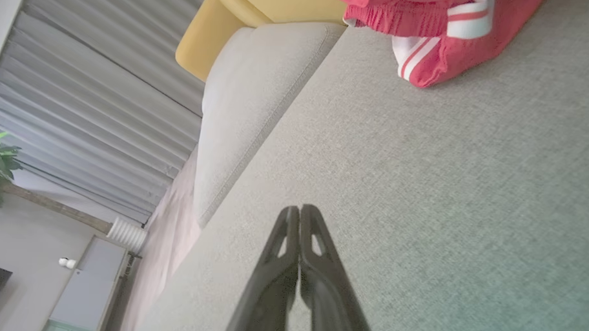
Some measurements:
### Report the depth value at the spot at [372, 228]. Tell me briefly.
Roughly 0.19 meters.

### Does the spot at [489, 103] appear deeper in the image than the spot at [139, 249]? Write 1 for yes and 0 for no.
0

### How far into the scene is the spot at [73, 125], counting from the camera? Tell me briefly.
About 3.53 meters from the camera.

